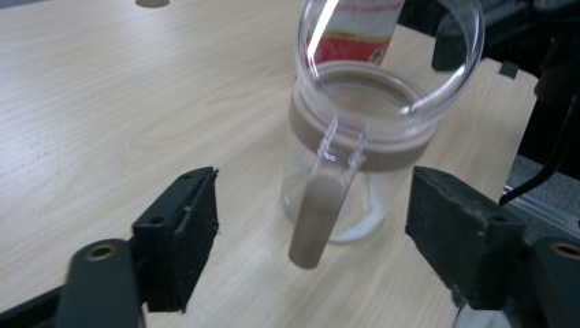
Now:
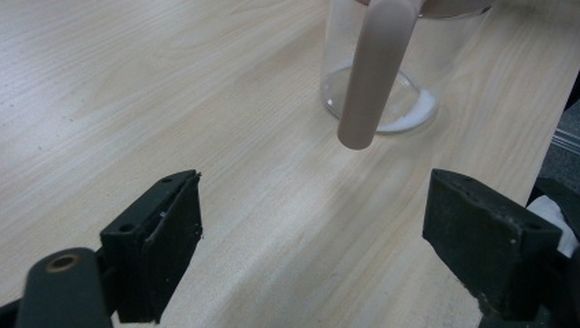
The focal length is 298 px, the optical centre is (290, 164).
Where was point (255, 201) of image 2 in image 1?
[209, 313]
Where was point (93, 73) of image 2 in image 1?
[68, 162]
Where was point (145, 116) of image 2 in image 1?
[114, 214]
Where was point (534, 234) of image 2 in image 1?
on the gripper
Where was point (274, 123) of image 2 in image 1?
[236, 227]
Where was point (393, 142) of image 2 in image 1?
[342, 251]
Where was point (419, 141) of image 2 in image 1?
[366, 250]
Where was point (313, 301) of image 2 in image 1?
out of view
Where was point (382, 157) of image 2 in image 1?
[331, 267]
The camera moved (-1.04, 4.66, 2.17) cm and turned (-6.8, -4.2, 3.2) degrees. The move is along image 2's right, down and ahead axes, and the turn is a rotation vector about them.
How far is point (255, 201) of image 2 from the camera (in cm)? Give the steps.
Same point in image 1: (209, 313)
Lens distortion: small
With the camera's turn undone = (209, 313) rotated by (6.8, 4.2, -3.2) degrees = (242, 273)
Shift in y = 273 - 201 = 72 px
Pixels from centre = 273 - 164 = 109 px
Depth = (focal length * move down - pixels from centre * move ahead) / shift = (298 * 4.66 - 109 * 2.17) / 72 = (1388.68 - 236.53) / 72 = 1152.15 / 72 = 16.0 cm
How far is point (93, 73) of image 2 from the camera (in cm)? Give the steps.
Same point in image 1: (68, 162)
Lens distortion: small
With the camera's turn undone = (68, 162) rotated by (6.8, 4.2, -3.2) degrees = (98, 139)
Shift in y = 139 - 73 = 66 px
Pixels from centre = 139 - 164 = -25 px
Depth = (focal length * move down - pixels from centre * move ahead) / shift = (298 * 4.66 - (-25) * 2.17) / 66 = (1388.68 - (-54.25)) / 66 = 1442.93 / 66 = 21.9 cm
